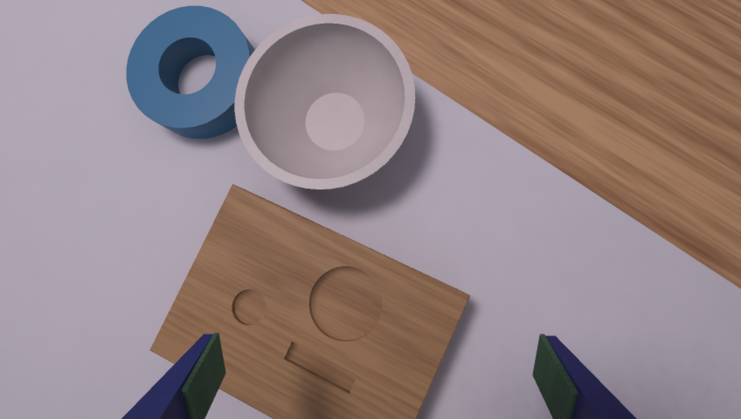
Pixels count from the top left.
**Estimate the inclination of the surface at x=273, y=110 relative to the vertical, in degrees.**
39°

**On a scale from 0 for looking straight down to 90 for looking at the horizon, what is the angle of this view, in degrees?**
9°

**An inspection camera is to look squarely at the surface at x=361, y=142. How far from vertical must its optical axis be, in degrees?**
40°

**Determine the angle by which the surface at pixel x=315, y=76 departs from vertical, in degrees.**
46°

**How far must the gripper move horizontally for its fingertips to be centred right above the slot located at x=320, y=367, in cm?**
3.6 centimeters

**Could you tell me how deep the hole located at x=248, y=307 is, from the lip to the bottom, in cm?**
0.3 centimeters

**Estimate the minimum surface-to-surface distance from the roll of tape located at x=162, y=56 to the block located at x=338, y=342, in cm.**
3.6 centimeters

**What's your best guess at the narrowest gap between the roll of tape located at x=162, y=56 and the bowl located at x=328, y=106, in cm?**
0.9 centimeters

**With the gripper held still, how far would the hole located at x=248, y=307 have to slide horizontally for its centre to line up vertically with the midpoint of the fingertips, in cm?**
6.7 centimeters

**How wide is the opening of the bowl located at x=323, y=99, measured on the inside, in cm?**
7.6 centimeters

